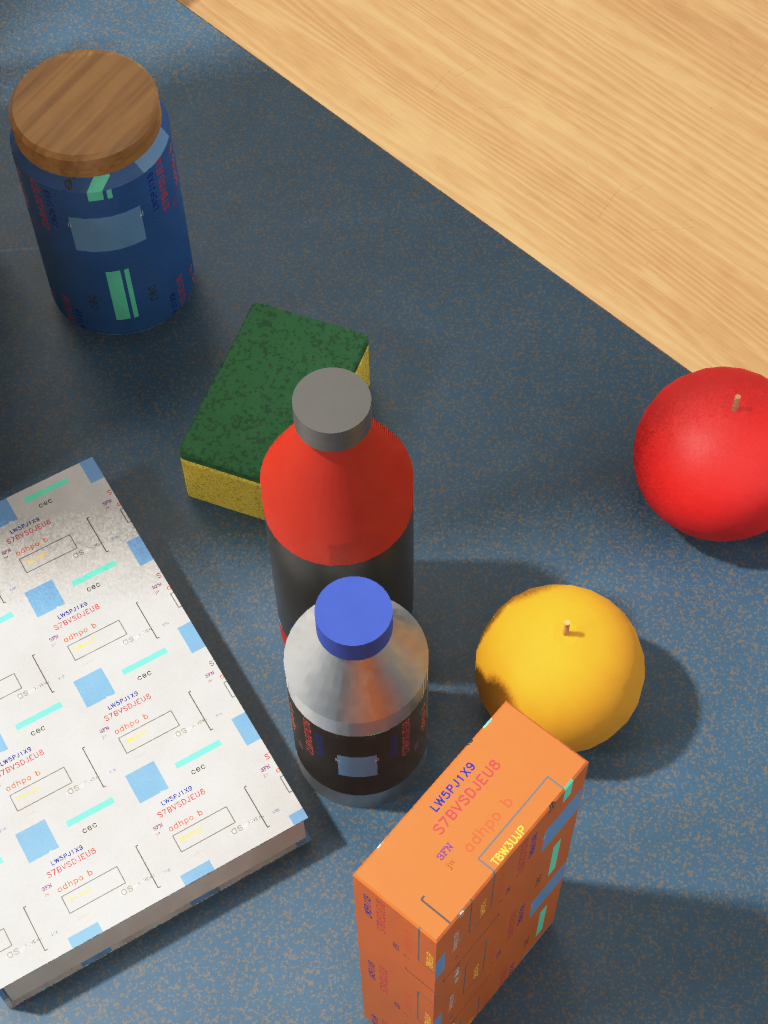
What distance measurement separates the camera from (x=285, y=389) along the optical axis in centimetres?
84.3

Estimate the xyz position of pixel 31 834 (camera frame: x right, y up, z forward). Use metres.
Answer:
(-0.148, -0.135, 0.746)

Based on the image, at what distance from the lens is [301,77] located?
2.213 metres

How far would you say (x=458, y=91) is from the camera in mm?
2198

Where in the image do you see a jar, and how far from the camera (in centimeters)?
(102,190), 81.0 centimeters

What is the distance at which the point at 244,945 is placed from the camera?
0.749 meters

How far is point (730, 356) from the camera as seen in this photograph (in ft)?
6.529

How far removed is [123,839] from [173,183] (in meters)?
0.312

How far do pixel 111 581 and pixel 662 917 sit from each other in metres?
0.285

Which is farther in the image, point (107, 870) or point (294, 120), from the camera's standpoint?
point (294, 120)

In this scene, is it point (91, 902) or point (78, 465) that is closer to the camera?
point (91, 902)

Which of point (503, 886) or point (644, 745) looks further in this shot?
point (644, 745)

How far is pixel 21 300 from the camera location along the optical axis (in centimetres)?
92.3

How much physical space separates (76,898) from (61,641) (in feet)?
0.391

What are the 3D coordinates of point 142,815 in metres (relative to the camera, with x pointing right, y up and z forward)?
(-0.102, -0.128, 0.750)

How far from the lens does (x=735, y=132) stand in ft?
7.081

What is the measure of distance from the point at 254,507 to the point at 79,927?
21.8cm

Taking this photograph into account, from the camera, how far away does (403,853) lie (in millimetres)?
585

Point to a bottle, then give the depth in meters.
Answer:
(358, 694), 0.694 meters
